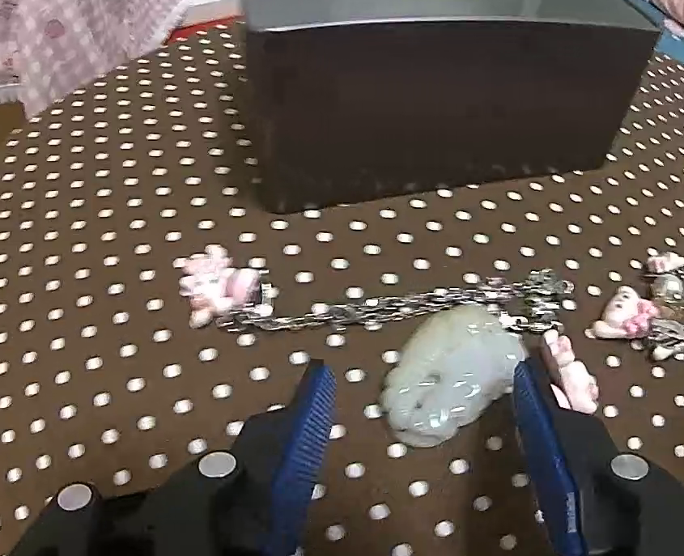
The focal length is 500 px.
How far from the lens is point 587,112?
0.16m

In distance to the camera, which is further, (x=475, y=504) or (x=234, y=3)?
(x=234, y=3)

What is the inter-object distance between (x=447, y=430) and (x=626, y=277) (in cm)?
8.8

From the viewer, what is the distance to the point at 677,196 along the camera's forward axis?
18.0 cm

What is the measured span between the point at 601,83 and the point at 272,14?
0.14m

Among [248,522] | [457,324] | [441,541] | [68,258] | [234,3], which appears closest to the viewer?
[248,522]

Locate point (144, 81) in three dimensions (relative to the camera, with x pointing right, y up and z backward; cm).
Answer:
(-10.3, 9.5, -22.5)

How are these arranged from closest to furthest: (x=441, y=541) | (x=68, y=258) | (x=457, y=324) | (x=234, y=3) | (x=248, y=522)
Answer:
1. (x=248, y=522)
2. (x=441, y=541)
3. (x=457, y=324)
4. (x=68, y=258)
5. (x=234, y=3)

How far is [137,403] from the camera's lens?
0.13 meters

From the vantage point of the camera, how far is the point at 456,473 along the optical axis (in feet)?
0.39

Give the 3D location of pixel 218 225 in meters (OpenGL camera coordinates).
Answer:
(-0.043, 0.018, -0.169)

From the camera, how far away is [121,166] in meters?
0.19

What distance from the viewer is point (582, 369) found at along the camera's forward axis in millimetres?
126

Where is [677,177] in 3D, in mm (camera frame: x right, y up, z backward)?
(152, 45, -189)

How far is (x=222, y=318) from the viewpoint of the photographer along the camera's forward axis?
147mm

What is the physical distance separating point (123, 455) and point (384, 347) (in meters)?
0.08

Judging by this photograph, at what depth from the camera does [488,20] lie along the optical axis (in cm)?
12.4

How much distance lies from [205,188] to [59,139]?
89 mm

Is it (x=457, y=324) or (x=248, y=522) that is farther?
(x=457, y=324)

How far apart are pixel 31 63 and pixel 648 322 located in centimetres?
65.5

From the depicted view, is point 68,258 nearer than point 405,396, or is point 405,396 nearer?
point 405,396

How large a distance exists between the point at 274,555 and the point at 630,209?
0.18 m

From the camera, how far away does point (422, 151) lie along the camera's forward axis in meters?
0.16
